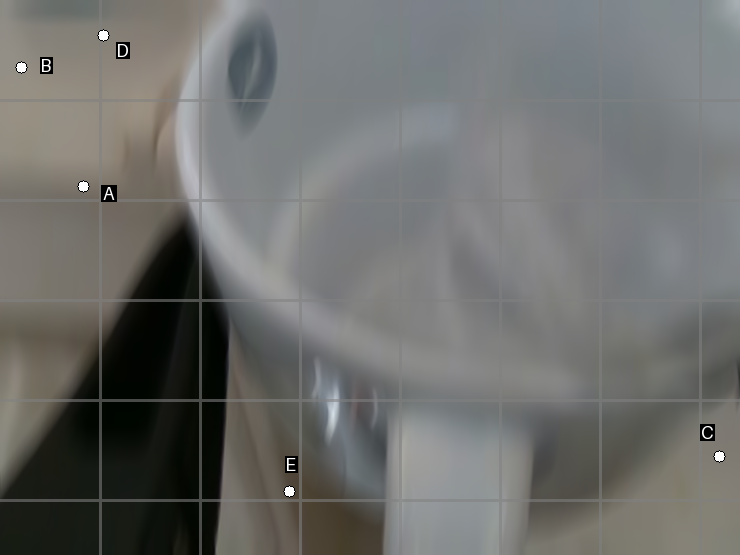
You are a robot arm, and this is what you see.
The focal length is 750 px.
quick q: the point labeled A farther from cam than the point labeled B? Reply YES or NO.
NO
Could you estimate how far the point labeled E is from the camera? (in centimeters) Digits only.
50.6
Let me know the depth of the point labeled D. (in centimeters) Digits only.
45.6
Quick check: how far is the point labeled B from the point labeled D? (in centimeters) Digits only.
5.3
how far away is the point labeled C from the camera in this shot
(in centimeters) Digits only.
52.6
